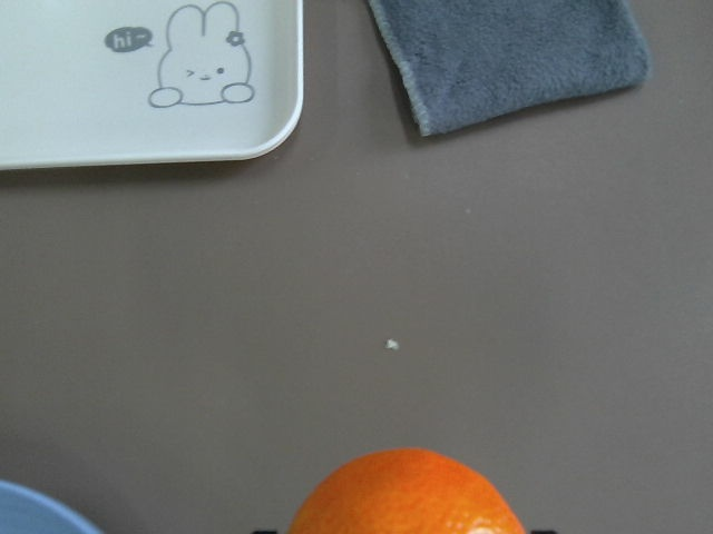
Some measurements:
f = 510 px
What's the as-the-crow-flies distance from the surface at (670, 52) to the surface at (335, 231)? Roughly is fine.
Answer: about 199 mm
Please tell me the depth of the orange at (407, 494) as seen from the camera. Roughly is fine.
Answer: about 127 mm
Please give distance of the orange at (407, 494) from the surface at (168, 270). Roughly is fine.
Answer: about 193 mm
